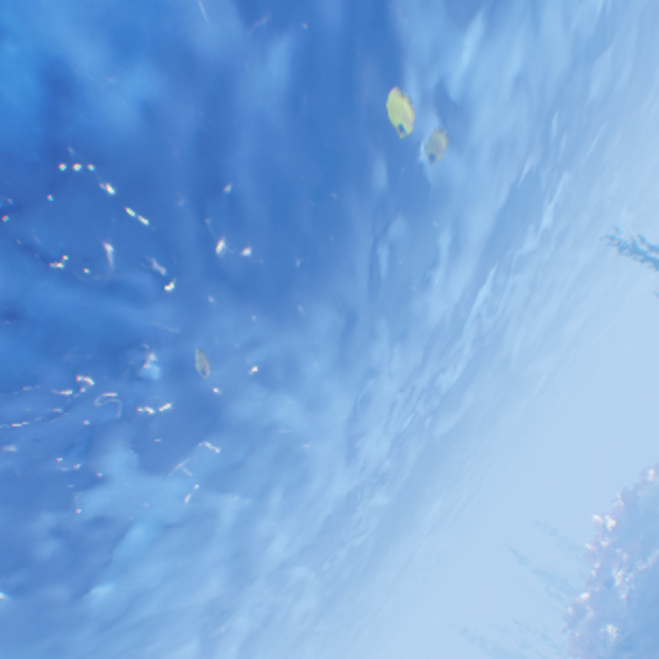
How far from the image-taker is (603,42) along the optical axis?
66.4 feet

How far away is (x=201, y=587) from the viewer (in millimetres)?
16463

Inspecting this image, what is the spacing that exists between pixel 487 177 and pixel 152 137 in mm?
11723

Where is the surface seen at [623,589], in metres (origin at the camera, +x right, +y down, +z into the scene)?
(10.52, 9.27, 19.54)

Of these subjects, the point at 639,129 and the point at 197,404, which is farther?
the point at 639,129

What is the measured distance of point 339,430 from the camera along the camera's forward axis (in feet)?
61.5

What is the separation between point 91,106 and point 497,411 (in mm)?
31965

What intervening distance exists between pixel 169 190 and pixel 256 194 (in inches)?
72.8

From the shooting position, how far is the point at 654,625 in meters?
17.8

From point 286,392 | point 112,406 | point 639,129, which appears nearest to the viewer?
point 112,406

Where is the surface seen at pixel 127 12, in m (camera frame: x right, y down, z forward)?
(-2.29, -3.57, 8.06)

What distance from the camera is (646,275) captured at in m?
60.3

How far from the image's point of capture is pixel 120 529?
40.6 feet

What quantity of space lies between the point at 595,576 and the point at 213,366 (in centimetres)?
1997

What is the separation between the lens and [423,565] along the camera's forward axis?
143ft

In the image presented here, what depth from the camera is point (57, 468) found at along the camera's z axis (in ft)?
33.8

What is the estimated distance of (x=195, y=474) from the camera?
13.6 meters

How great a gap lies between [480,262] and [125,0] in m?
15.3

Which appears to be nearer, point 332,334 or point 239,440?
point 239,440

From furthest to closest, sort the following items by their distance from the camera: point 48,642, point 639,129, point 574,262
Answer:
1. point 574,262
2. point 639,129
3. point 48,642

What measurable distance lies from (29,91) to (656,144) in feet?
112

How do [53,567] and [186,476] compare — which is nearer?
[53,567]

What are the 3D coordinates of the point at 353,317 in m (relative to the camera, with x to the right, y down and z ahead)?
(0.66, -0.20, 15.89)
